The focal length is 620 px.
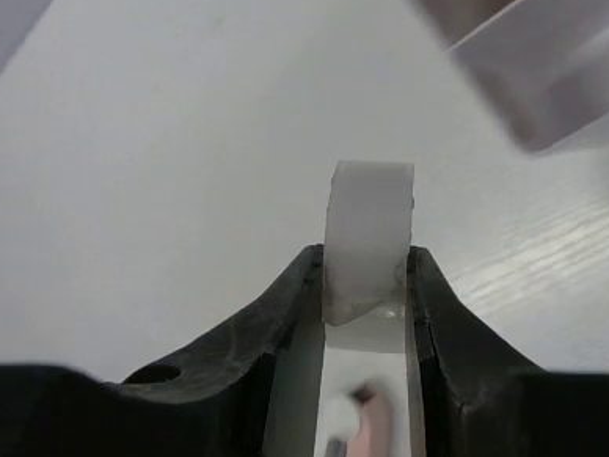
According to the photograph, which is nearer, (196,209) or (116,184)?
(196,209)

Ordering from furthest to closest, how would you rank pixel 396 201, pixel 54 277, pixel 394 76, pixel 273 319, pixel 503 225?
pixel 54 277
pixel 394 76
pixel 503 225
pixel 396 201
pixel 273 319

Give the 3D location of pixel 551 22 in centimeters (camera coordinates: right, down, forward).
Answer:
(9.5, -8.0, 22.3)

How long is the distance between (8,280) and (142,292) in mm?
223

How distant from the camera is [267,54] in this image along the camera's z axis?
400 mm

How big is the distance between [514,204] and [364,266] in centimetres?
19.7

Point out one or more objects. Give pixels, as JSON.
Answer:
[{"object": "white tape ring", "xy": [371, 225]}]

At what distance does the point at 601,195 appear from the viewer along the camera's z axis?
0.887 ft

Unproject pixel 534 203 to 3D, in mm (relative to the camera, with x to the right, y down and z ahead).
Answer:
(113, -12, 292)

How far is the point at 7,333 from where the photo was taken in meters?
0.678

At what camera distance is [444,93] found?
1.045 feet

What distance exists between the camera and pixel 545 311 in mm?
295

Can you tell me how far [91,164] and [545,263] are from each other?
0.399 m

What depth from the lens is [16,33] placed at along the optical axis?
59.4cm

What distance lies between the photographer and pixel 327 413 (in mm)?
71

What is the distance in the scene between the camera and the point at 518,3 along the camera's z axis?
0.199 meters

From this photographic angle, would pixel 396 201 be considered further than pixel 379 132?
No

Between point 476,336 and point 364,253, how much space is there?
4.3 centimetres
